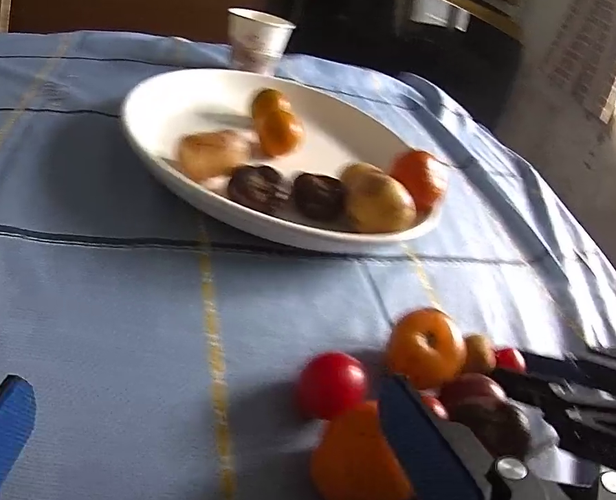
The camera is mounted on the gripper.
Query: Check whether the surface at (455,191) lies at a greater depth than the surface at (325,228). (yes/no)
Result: Yes
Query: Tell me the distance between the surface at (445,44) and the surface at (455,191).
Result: About 118.5 centimeters apart.
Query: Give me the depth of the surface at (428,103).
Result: About 66.4 centimeters from the camera.
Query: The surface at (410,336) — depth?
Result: 20.7 centimeters from the camera.
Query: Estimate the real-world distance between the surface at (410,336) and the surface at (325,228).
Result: My estimate is 10.3 centimeters.
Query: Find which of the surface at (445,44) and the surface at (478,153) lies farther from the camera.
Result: Looks like the surface at (445,44).
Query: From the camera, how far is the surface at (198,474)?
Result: Close to 14.9 centimeters.
